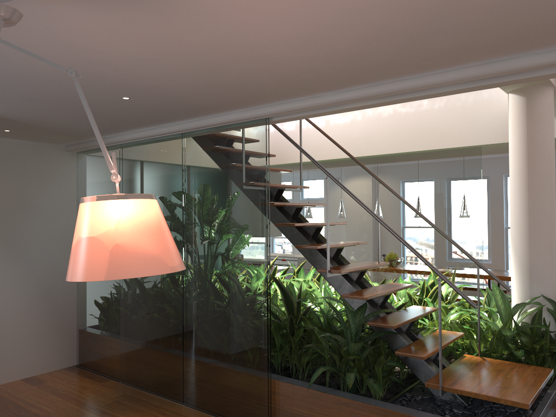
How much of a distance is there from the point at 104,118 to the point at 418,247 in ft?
11.5

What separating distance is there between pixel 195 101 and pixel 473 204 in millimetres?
3170

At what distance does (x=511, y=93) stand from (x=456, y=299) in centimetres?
222

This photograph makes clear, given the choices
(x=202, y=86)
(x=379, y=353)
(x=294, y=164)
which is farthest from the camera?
(x=294, y=164)

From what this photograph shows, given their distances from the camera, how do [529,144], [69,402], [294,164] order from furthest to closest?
[294,164]
[69,402]
[529,144]

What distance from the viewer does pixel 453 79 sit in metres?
2.56

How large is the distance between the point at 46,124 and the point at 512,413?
13.2ft

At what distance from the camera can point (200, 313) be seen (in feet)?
12.8

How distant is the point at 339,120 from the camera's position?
19.0 feet

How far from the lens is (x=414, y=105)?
522 cm

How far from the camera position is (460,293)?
112 inches

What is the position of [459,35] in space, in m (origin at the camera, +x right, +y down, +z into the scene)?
(0.79, -0.75, 2.09)

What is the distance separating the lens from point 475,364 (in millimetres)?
3347

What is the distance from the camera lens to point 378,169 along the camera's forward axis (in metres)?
5.64

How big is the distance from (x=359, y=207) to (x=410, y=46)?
3.66 meters

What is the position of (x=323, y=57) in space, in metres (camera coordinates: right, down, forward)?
(0.22, -0.74, 2.37)

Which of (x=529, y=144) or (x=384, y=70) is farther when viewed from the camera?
(x=529, y=144)

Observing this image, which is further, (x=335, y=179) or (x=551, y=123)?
(x=551, y=123)

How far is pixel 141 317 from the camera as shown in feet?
14.4

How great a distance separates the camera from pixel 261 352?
11.5 ft

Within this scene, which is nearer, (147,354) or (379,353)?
(379,353)

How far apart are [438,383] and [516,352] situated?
0.84 meters

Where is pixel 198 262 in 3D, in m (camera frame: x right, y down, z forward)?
(-0.65, 0.44, 3.92)
